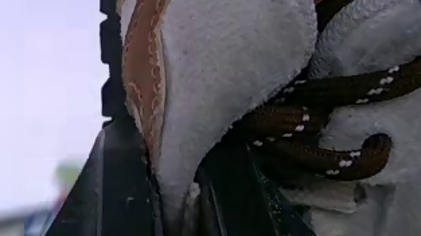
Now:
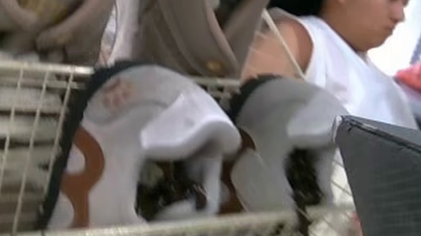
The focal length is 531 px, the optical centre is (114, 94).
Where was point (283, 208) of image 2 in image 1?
out of view
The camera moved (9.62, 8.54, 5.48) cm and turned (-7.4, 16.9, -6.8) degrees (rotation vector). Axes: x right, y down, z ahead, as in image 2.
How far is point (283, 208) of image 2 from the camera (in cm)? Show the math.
Match in image 1: out of view, so can't triangulate
Estimated depth ≈ 26.5 cm
